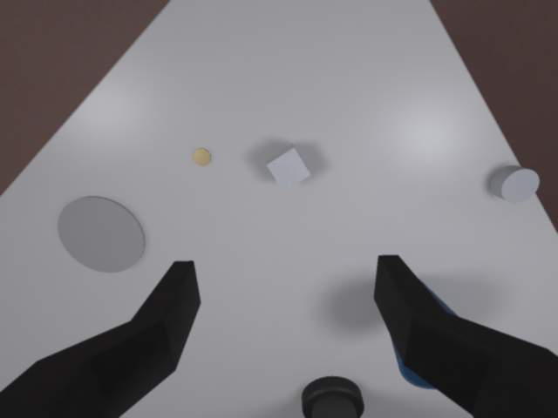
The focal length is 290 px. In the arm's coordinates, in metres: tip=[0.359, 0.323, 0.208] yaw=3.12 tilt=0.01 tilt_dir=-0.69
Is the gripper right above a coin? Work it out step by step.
Coin: pixel (201, 157)
Spot straight below the gripper: (284, 169)
Offset right in the image ≈ -0.086 m
Offset up in the image ≈ 0.008 m
Image right, in the arm's axes = (cos(yaw), sin(yaw)) = (cos(3.12), sin(3.12)) = (-1.000, 0.022)
Image up, in the arm's axes = (-sin(yaw), cos(yaw)) = (-0.022, -1.000)
Move = offset right × image right + offset up × image up = -0.086 × (-1.000, 0.022) + 0.008 × (-0.022, -1.000) = (0.086, -0.010) m
Goal = tip + move = (0.359, 0.323) + (0.086, -0.010) = (0.445, 0.313) m
Distance to move = √(0.086² + (-0.010)²) = 0.087 m
Lined up (within 0.02 m)? 0.087 ≥ 0.02, so no
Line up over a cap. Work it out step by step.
Cap: pixel (514, 184)
Spot straight below the gripper: (284, 169)
Offset right in the image ≈ 0.230 m
Offset up in the image ≈ -0.025 m
Image right, in the arm's axes = (cos(yaw), sin(yaw)) = (cos(3.12), sin(3.12)) = (-1.000, 0.022)
Image up, in the arm's axes = (-sin(yaw), cos(yaw)) = (-0.022, -1.000)
Move = offset right × image right + offset up × image up = 0.230 × (-1.000, 0.022) + (-0.025) × (-0.022, -1.000) = (-0.229, 0.030) m
Goal = tip + move = (0.359, 0.323) + (-0.229, 0.030) = (0.130, 0.353) m
Distance to move = √((-0.229)² + 0.030²) = 0.231 m
Lined up already (within 0.02 m)? 0.231 ≥ 0.02, so no
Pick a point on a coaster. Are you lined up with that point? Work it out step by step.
Coaster: pixel (101, 234)
Spot straight below the gripper: (284, 169)
Offset right in the image ≈ -0.213 m
Offset up in the image ≈ -0.077 m
Image right, in the arm's axes = (cos(yaw), sin(yaw)) = (cos(3.12), sin(3.12)) = (-1.000, 0.022)
Image up, in the arm's axes = (-sin(yaw), cos(yaw)) = (-0.022, -1.000)
Move = offset right × image right + offset up × image up = -0.213 × (-1.000, 0.022) + (-0.077) × (-0.022, -1.000) = (0.215, 0.072) m
Goal = tip + move = (0.359, 0.323) + (0.215, 0.072) = (0.574, 0.395) m
Distance to move = √(0.215² + 0.072²) = 0.227 m
Lined up (within 0.02 m)? 0.227 ≥ 0.02, so no
